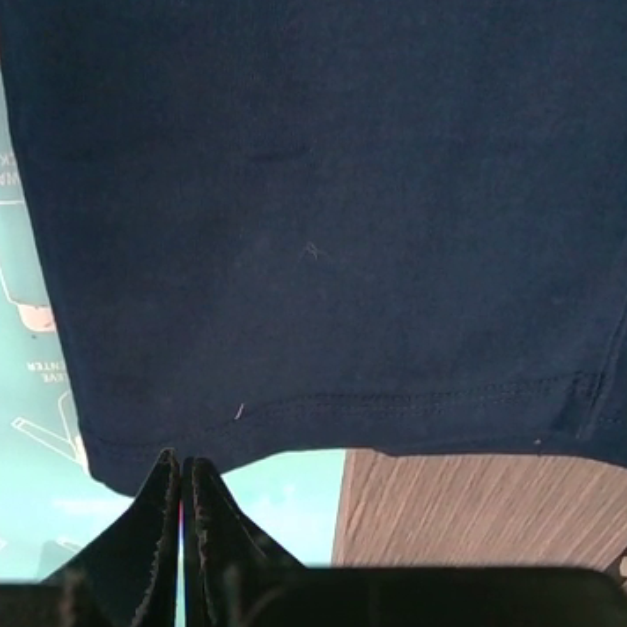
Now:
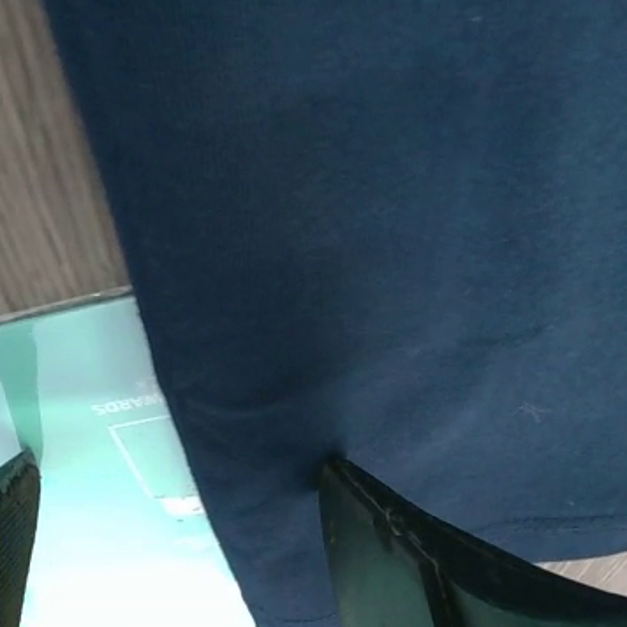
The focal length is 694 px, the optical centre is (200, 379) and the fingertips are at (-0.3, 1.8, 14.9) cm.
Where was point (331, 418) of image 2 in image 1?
[151, 222]
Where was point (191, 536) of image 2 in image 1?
[44, 360]
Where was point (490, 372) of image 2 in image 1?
[273, 192]
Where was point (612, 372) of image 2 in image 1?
[374, 225]
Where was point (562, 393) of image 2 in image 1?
[338, 240]
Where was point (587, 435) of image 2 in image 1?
[365, 299]
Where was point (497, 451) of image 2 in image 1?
[295, 305]
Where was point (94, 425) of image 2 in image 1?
out of view
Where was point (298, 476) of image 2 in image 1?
[124, 275]
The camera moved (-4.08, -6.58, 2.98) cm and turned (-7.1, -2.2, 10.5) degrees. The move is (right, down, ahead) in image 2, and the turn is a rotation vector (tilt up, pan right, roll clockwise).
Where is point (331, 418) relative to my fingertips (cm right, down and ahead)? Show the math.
Match in image 1: (151, 222)
Lens distortion: small
With the camera's turn undone = (151, 222) rotated by (7.1, 2.2, -10.5) degrees = (140, 139)
Shift in y = 139 - 418 = -279 px
Pixels from centre = 139 - 379 = -240 px
Depth = (focal length * move down - pixels from centre * move ahead) / shift = (694 * (-6.58) - (-240) * 2.98) / (-279) = (-4566.52 - (-715.2)) / (-279) = -3851.32 / (-279) = 13.8 cm
Right of the camera = (x - centre x) * depth / focal length = (331 - 200) * 13.8 / 694 = 2.6 cm
Down from the camera = (y - centre y) * depth / focal length = (418 - 379) * 13.8 / 694 = 0.8 cm
Offset = (right, down, depth) - fingertips = (2.6, 0.8, 13.8) - (-0.3, 1.8, 14.9) = (2.9, -1.0, -1.1) cm
Between the fingers? maybe
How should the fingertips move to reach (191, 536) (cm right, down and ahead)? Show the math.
Match in image 1: (44, 360)
Lens distortion: small
With the camera's turn undone = (44, 360) rotated by (7.1, 2.2, -10.5) degrees = (62, 301)
Shift in y = 301 - 536 = -235 px
Pixels from centre = 301 - 379 = -78 px
Depth = (focal length * move down - pixels from centre * move ahead) / shift = (694 * (-6.58) - (-78) * 2.98) / (-235) = (-4566.52 - (-232.44)) / (-235) = -4334.08 / (-235) = 18.4 cm
Right of the camera = (x - centre x) * depth / focal length = (191 - 200) * 18.4 / 694 = -0.2 cm
Down from the camera = (y - centre y) * depth / focal length = (536 - 379) * 18.4 / 694 = 4.2 cm
Offset = (right, down, depth) - fingertips = (-0.2, 4.2, 18.4) - (-0.3, 1.8, 14.9) = (0.1, 2.4, 3.5) cm
Between the fingers? no
